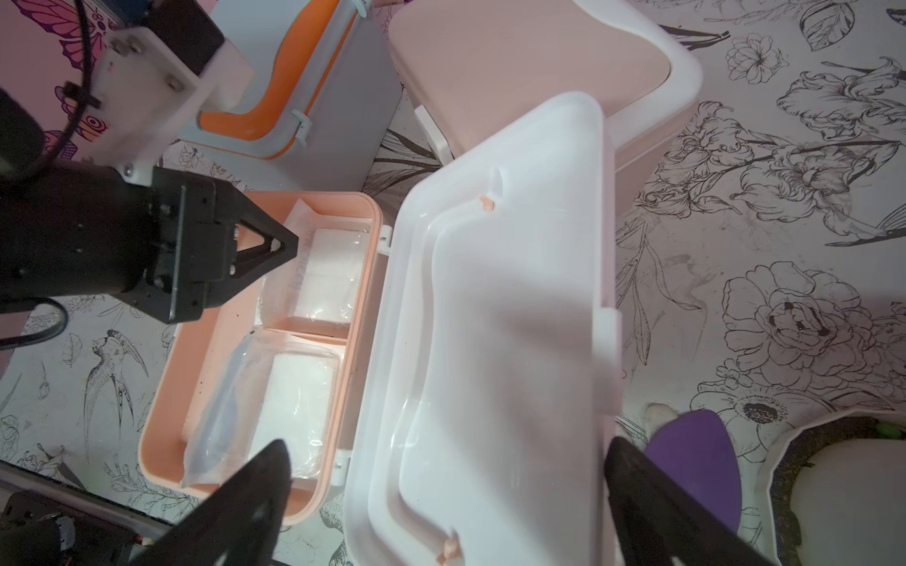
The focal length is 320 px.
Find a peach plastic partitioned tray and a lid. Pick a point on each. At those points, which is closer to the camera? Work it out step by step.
Peach plastic partitioned tray: at (205, 343), depth ≈ 27.4 cm
Lid: at (486, 57), depth ≈ 23.8 cm
Comparison: 23.8 < 27.4
Closer: lid
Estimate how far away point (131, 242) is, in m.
0.149
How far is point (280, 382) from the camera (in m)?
0.245
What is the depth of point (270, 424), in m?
0.238
